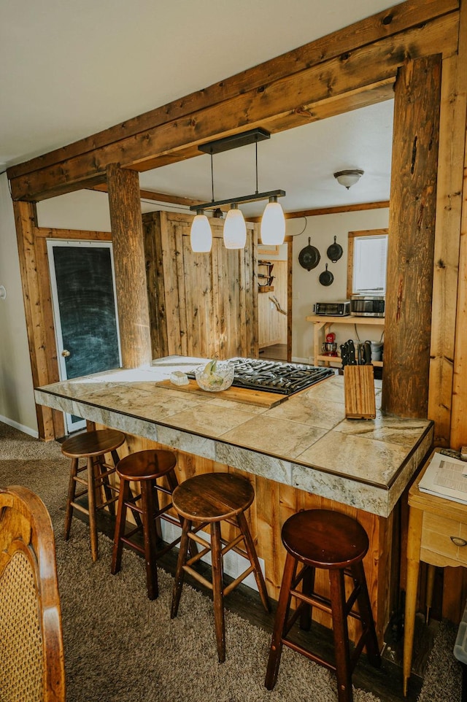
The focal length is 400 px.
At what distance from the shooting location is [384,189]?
5.24 meters

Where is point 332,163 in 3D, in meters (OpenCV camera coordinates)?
(0.96, -1.82, 3.91)

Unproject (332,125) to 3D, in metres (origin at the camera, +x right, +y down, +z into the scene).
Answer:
(0.72, -1.64, 2.93)

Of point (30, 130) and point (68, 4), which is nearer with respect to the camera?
point (68, 4)

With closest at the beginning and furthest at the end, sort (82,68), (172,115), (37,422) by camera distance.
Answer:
(82,68)
(172,115)
(37,422)

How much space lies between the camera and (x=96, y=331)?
4.53m

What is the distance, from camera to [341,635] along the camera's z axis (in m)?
1.41

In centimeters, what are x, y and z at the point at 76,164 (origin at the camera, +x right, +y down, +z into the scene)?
(-121, -144, 312)

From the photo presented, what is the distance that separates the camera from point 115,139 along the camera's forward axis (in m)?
2.82

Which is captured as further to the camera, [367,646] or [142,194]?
[142,194]

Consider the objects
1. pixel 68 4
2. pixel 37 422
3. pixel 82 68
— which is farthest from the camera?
pixel 37 422

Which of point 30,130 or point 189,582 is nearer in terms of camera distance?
point 189,582

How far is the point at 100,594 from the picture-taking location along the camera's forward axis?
2107mm

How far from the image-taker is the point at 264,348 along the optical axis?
9.14 m

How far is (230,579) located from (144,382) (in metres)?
1.27

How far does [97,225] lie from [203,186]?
1.31 meters

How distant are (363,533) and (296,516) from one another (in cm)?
26

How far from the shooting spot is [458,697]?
4.96ft

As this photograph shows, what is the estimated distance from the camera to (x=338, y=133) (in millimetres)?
3090

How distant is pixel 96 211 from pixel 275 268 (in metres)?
5.44

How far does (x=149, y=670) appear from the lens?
1.68 m

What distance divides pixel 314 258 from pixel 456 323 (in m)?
5.38

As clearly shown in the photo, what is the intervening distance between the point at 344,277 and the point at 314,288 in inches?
21.9
